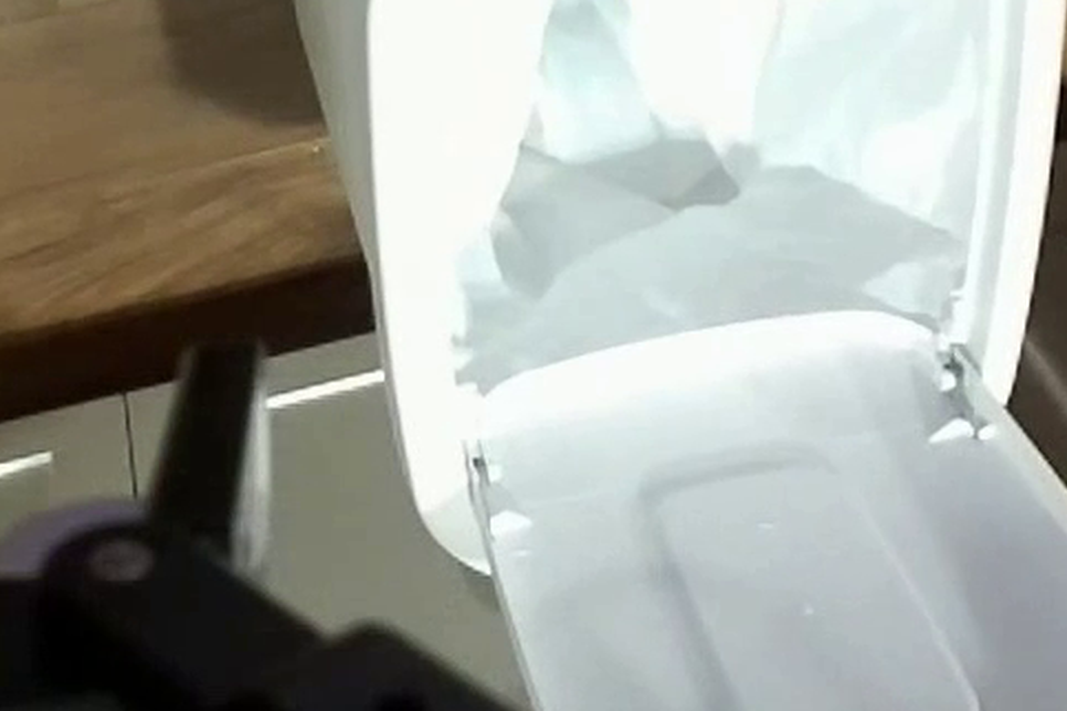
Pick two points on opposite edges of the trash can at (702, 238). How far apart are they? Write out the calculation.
Physical span ~ 31.8 cm
Edge pixels: (379, 305), (1045, 169)
Apparent span = sqrt((1045 - 379)**2 + (305 - 169)**2) = 680 px
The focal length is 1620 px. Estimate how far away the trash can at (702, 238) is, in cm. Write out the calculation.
Distance = focal length * physical span / apparent span = 1620 * 31.8 / 680 = 75.8 cm
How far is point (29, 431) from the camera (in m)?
1.224
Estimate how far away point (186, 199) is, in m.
1.332
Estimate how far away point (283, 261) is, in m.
1.380
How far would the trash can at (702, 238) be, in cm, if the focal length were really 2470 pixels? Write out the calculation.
Distance = focal length * physical span / apparent span = 2470 * 31.8 / 680 = 115.5 cm
